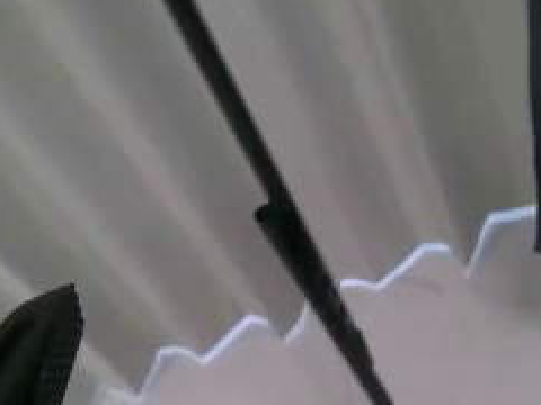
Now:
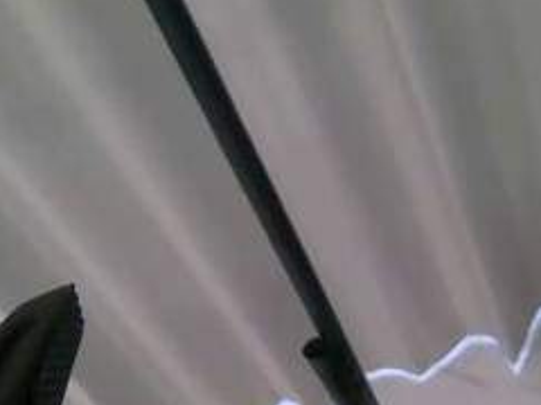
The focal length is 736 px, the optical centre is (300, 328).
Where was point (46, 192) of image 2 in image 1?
[9, 106]
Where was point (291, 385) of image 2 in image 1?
[255, 300]
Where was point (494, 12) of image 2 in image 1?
out of view
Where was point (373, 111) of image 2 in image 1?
[325, 20]
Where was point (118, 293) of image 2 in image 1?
[83, 210]
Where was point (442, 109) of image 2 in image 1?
[391, 16]
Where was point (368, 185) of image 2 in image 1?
[323, 96]
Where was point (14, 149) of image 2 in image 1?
out of view
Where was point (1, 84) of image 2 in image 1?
out of view
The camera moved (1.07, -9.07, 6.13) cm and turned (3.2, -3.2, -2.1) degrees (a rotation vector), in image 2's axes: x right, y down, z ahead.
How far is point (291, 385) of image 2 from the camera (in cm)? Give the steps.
Same point in image 1: (255, 300)
Lens distortion: small
Without the rotation = (255, 300) rotated by (-3.2, 3.2, 2.1) degrees = (296, 340)
Shift in y = 340 - 385 = -45 px
Pixels from centre = 340 - 328 = 12 px
Depth = (focal length × move down - pixels from centre × move ahead) / shift = (736 × (-9.07) - 12 × 6.13) / (-45) = (-6675.52 - 73.56) / (-45) = -6749.08 / (-45) = 150.0 cm
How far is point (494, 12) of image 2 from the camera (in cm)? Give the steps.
Same point in image 1: out of view, so can't triangulate
Depth by eye ≈ 101.7 cm
